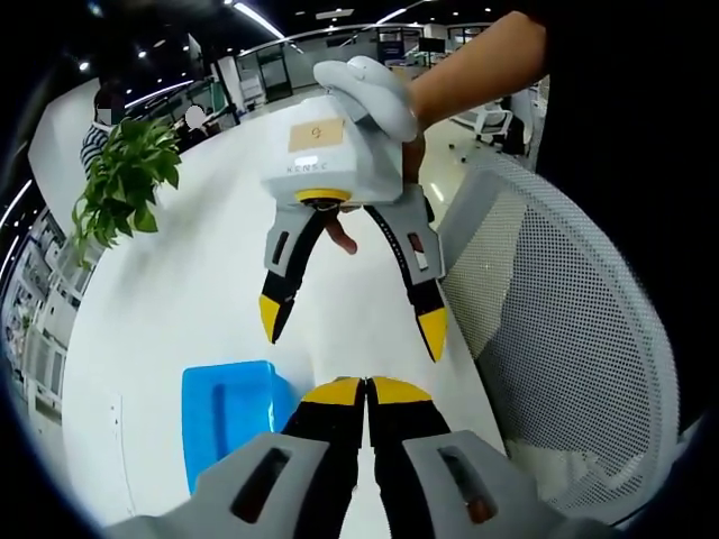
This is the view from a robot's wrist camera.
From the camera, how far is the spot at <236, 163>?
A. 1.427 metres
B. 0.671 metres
B
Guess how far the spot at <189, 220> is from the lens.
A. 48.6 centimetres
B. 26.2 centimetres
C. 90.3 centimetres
A
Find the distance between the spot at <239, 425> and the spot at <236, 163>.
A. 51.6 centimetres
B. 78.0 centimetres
B
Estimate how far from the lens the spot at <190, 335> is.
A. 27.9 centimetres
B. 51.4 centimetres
A
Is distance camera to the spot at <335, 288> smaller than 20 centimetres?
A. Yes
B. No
B
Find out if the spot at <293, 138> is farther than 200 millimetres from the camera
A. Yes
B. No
B
